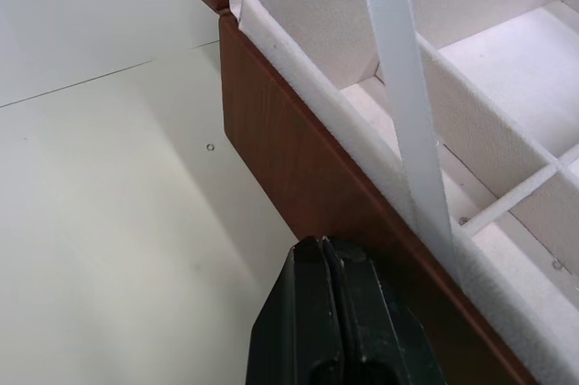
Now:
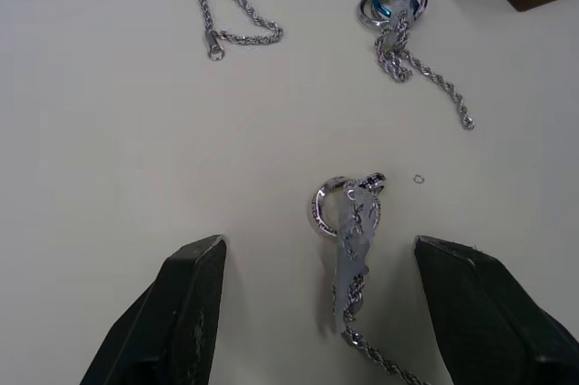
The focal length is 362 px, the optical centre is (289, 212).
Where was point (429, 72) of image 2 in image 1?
out of view
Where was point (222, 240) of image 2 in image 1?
on the gripper
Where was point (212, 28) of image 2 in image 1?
out of view
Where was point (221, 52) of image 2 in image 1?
out of view
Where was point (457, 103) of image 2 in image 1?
out of view
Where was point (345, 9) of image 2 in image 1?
out of view
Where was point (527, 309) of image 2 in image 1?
on the gripper
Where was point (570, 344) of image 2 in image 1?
on the gripper
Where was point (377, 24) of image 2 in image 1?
out of view
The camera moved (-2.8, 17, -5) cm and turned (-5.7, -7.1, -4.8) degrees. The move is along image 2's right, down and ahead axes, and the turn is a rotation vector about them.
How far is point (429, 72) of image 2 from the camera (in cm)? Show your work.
Match in image 1: out of view, so can't triangulate
Depth by eye ≈ 13.3 cm
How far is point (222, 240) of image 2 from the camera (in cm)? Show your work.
Match in image 1: it moves with the camera, so can't triangulate
Depth by eye ≈ 10.0 cm
